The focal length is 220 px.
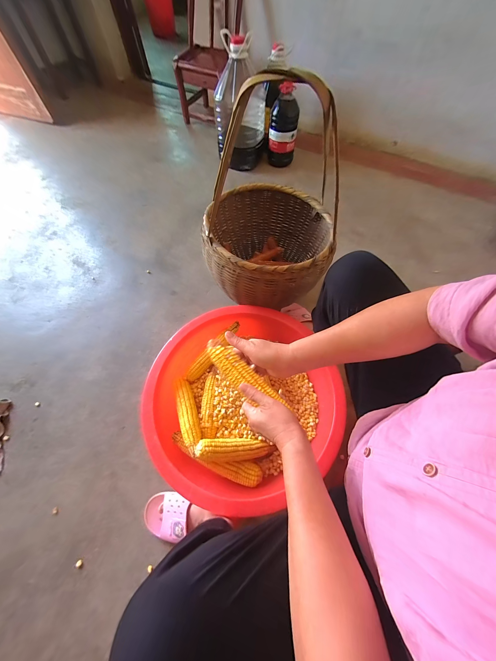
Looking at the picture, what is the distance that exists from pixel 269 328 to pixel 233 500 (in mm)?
461

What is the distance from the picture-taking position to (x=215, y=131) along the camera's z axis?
139.5cm

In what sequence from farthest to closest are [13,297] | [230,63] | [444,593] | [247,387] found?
[230,63] → [13,297] → [247,387] → [444,593]

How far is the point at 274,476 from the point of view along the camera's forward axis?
21.77 inches

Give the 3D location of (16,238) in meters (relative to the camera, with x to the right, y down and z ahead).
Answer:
(-1.078, -0.430, 1.012)

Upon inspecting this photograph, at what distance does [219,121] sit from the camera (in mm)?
1095

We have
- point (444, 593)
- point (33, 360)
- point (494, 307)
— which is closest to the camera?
point (444, 593)

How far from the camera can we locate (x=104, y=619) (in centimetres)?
48.7

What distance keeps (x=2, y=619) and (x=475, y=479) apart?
96.2 centimetres

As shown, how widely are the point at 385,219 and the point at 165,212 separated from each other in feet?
3.745

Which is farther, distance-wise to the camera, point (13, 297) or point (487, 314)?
point (13, 297)

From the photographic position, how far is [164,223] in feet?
3.486

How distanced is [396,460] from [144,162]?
1738 millimetres

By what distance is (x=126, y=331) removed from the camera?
0.806 meters

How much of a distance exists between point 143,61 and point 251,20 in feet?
4.035

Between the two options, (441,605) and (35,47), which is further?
(35,47)

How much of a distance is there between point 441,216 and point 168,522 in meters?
1.774

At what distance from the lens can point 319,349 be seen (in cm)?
33.1

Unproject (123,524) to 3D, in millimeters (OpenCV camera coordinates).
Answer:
(-325, 504, 566)

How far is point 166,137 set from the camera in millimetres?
1483

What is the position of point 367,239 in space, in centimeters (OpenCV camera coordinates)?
(57.5, -44.1, 105.1)

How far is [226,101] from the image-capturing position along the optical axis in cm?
104.6
